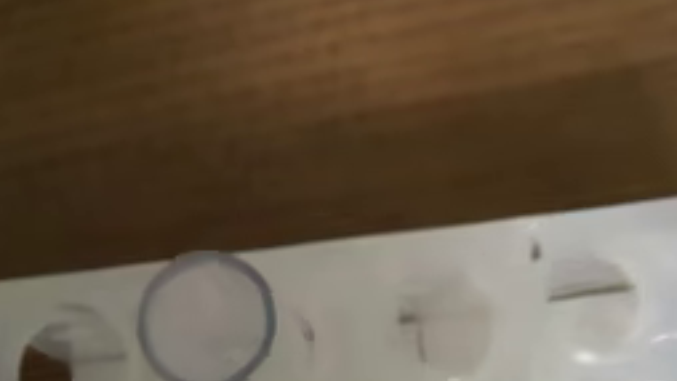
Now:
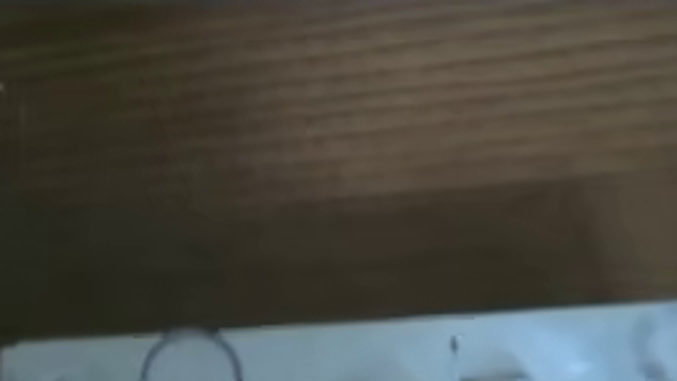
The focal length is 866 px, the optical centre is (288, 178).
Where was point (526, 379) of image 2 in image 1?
[624, 289]
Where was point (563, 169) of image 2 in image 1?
[621, 54]
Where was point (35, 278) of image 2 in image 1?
[23, 233]
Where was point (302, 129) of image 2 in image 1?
[314, 35]
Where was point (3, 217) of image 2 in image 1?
out of view
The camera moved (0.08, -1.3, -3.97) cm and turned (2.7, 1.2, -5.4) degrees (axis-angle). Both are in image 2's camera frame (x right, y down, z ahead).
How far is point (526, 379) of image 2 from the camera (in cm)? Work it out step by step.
Same point in image 1: (624, 289)
Lens distortion: small
Without the rotation = (624, 289) rotated by (-2.7, -1.2, 5.4) degrees = (592, 360)
Parallax in x = 592 - 526 = 66 px
Pixels from centre = 592 - 288 = 304 px
Depth = (focal length * move right - pixels from centre * move ahead) / parallax = (866 * 0.08 - 304 * (-3.97)) / 66 = (69.28 - (-1206.88)) / 66 = 1276.16 / 66 = 19.3 cm
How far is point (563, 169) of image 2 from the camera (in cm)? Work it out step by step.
Same point in image 1: (621, 54)
Lens distortion: small
Without the rotation = (621, 54) rotated by (-2.7, -1.2, 5.4) degrees = (607, 127)
Parallax in x = 607 - 563 = 44 px
Pixels from centre = 607 - 288 = 319 px
Depth = (focal length * move right - pixels from centre * move ahead) / parallax = (866 * 0.08 - 319 * (-3.97)) / 44 = (69.28 - (-1266.43)) / 44 = 1335.71 / 44 = 30.4 cm
